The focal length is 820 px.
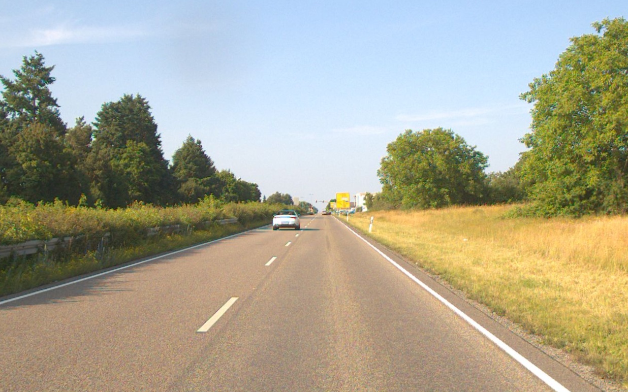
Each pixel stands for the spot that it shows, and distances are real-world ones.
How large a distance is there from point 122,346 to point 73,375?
163 centimetres

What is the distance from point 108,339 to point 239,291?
571 centimetres

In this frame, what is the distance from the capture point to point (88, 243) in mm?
21668

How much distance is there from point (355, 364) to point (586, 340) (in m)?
3.39

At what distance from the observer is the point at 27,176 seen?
72697 millimetres

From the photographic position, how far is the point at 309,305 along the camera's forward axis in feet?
43.1

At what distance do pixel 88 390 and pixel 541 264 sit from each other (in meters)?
18.6

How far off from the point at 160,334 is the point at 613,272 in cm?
1248

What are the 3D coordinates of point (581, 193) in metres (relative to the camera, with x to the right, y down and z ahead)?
(16.14, -0.15, 48.98)

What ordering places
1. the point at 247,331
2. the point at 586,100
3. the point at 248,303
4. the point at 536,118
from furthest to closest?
the point at 536,118 > the point at 586,100 > the point at 248,303 > the point at 247,331

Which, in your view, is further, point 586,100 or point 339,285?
point 586,100

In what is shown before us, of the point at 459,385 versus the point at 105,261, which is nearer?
the point at 459,385

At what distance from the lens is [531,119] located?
55175 mm

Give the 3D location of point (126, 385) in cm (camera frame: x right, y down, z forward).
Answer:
(-162, 156, 714)

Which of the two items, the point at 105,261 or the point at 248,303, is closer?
the point at 248,303

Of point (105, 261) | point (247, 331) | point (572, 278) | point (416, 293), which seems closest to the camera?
point (247, 331)

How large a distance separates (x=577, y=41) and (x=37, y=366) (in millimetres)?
45565

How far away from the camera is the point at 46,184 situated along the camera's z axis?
245ft

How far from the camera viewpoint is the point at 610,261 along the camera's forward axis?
64.4ft

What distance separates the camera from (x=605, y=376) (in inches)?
306

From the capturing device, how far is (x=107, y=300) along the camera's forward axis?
1367 centimetres

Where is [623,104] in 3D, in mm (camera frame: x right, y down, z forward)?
(17477, -4932, 45734)

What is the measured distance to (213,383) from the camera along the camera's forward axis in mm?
7255
